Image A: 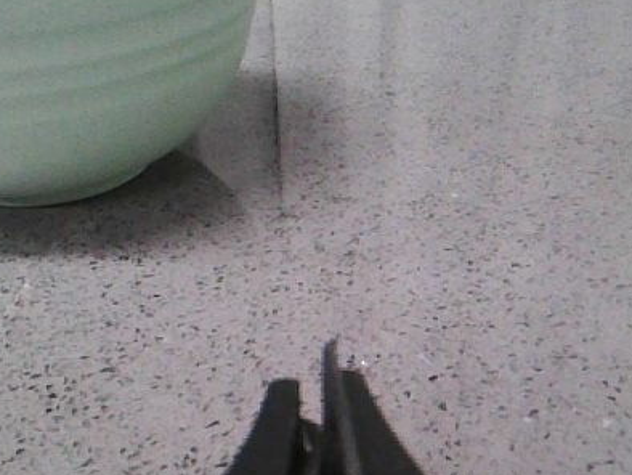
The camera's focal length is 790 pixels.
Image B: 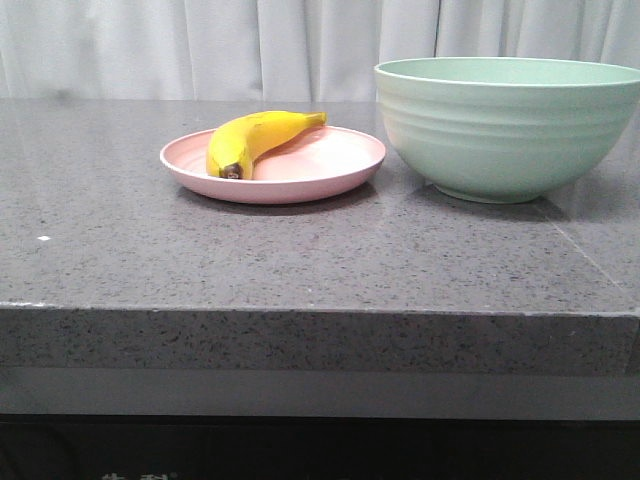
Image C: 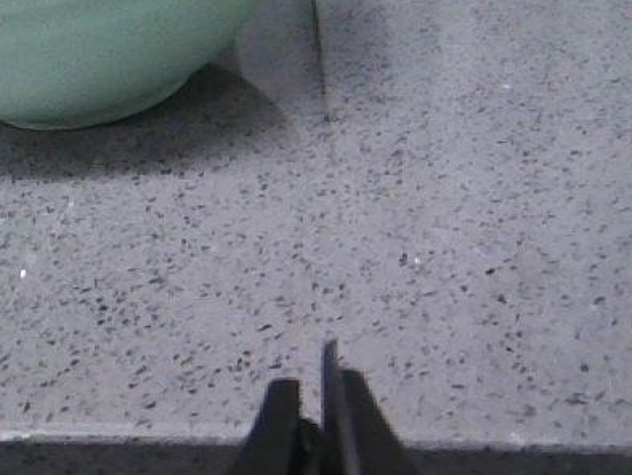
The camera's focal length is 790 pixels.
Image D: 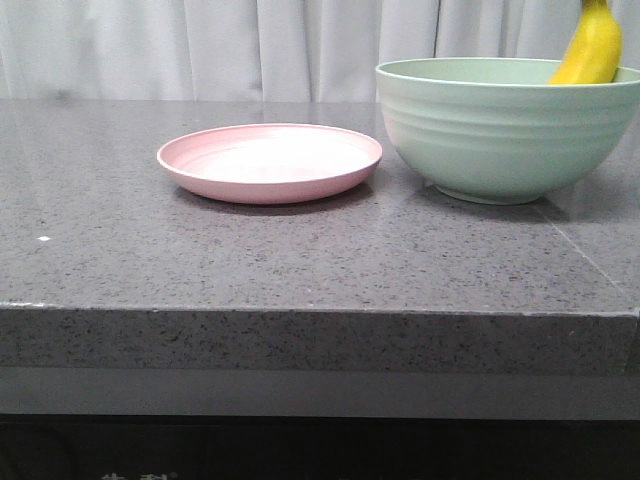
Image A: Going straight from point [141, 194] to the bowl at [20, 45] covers 4 inches.
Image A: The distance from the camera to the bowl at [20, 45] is 9 inches.
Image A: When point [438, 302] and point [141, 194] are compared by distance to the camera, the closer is point [438, 302].
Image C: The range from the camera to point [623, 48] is 12 inches.
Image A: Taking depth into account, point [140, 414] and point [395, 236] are 5 inches apart.
